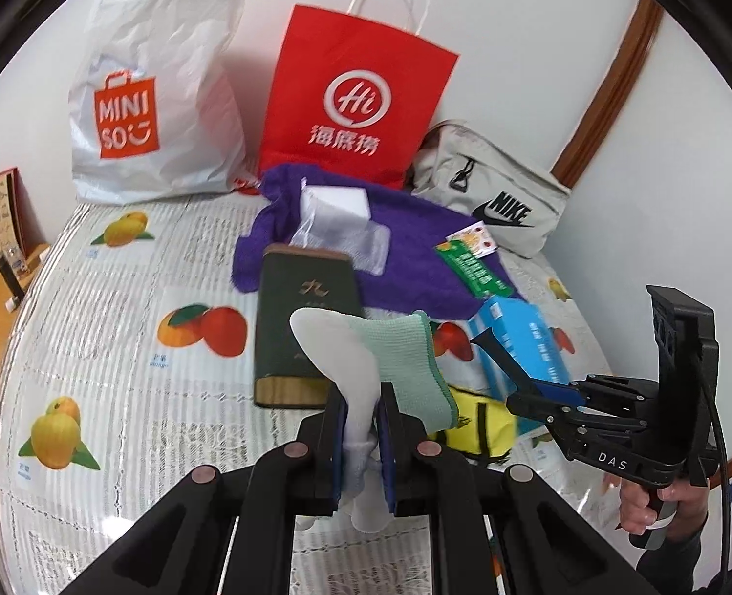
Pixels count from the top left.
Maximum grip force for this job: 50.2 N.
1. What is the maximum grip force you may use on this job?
The maximum grip force for this job is 50.2 N.
2. Which is the closer of the two, the purple fleece towel at x=414, y=249 or the fruit-print bed at x=120, y=318?
Depth-wise, of the purple fleece towel at x=414, y=249 and the fruit-print bed at x=120, y=318, the nearer is the fruit-print bed.
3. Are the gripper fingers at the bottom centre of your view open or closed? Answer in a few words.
Closed on something soft.
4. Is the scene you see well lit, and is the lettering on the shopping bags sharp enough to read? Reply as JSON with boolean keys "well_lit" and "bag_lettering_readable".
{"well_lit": true, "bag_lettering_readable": true}
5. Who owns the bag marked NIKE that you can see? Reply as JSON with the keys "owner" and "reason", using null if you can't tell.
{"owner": null, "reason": "The photo doesn't show who the bag belongs to."}
6. Order the glove at x=389, y=362 and the dark green rectangular box at x=280, y=334 by distance to the camera: which is closest?
Of the glove at x=389, y=362 and the dark green rectangular box at x=280, y=334, the shallower in depth is the glove.
7. Looking at this photo, what's the depth of the surface at x=594, y=212, in mm?
The surface at x=594, y=212 lies at roughly 586 mm from the camera.
8. Which sits in front relative to the camera, the blue tissue pack at x=521, y=347 or the surface at x=553, y=234?
Between the surface at x=553, y=234 and the blue tissue pack at x=521, y=347, the nearer to the camera turns out to be the blue tissue pack at x=521, y=347.
